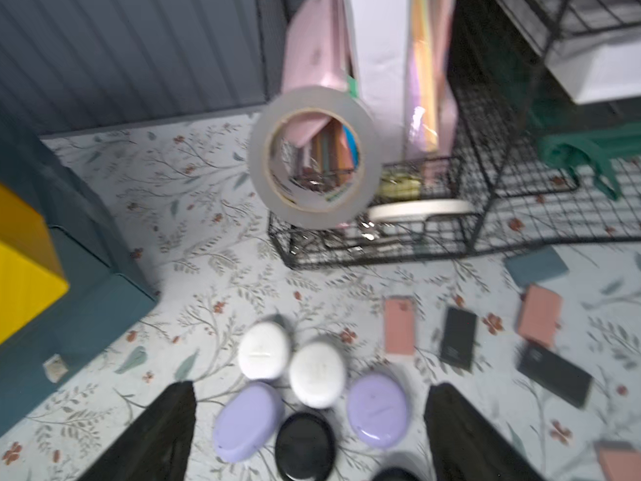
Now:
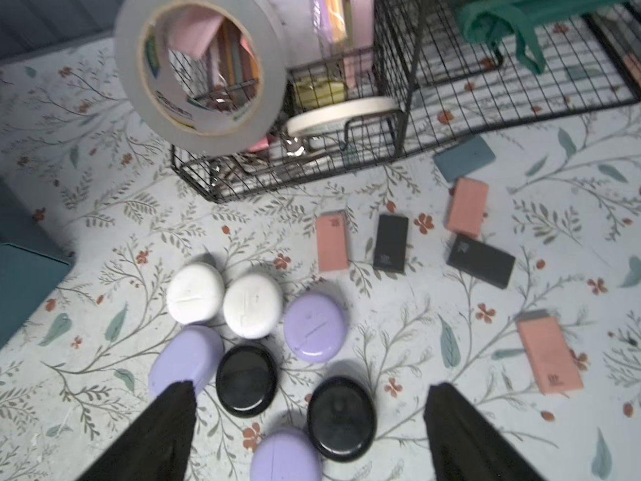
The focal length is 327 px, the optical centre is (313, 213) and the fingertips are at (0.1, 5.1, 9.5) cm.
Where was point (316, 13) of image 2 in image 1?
[413, 128]
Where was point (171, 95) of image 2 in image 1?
[279, 173]
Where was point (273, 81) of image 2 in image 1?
[370, 175]
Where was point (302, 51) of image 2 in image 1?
[390, 152]
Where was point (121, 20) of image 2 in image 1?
[260, 116]
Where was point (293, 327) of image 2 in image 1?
[356, 404]
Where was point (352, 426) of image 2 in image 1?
out of view
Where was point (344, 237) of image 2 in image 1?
[411, 323]
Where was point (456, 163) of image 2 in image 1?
[527, 270]
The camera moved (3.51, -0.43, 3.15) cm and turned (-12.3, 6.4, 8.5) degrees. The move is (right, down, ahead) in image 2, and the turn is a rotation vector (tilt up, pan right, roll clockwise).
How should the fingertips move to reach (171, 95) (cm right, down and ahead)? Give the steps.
Same point in image 1: (279, 173)
Lens distortion: small
Corrected for the turn = (279, 173) rotated by (12.3, -6.4, -8.5) degrees = (227, 106)
Shift in x = 227 − 171 = 56 px
Pixels from centre = 227 − 313 = -86 px
Depth = (focal length × move right − pixels from centre × move ahead) ÷ shift = (327 × 3.51 − (-86) × 3.15) ÷ 56 = (1147.77 − (-270.9)) ÷ 56 = 1418.67 ÷ 56 = 25.3 cm
Right of the camera ≈ -11.0 cm
Down from the camera ≈ -8.5 cm
From the fingertips = (right, down, depth) − fingertips = (-11.0, -8.5, 25.3) − (0.1, 5.1, 9.5) = (-11.1, -13.6, 15.8) cm
If I closed now, would that point be between the fingertips? no
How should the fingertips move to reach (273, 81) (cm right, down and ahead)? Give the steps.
Same point in image 1: (370, 175)
Lens distortion: small
Corrected for the turn = (370, 175) rotated by (12.3, -6.4, -8.5) degrees = (323, 96)
Shift in x = 323 − 273 = 50 px
Pixels from centre = 323 − 313 = 10 px
Depth = (focal length × move right − pixels from centre × move ahead) ÷ shift = (327 × 3.51 − 10 × 3.15) ÷ 50 = (1147.77 − 31.5) ÷ 50 = 1116.27 ÷ 50 = 22.3 cm
Right of the camera ≈ -2.8 cm
Down from the camera ≈ -8.4 cm
From the fingertips = (right, down, depth) − fingertips = (-2.8, -8.4, 22.3) − (0.1, 5.1, 9.5) = (-2.9, -13.5, 12.8) cm
If I closed now, would that point be between the fingertips? no
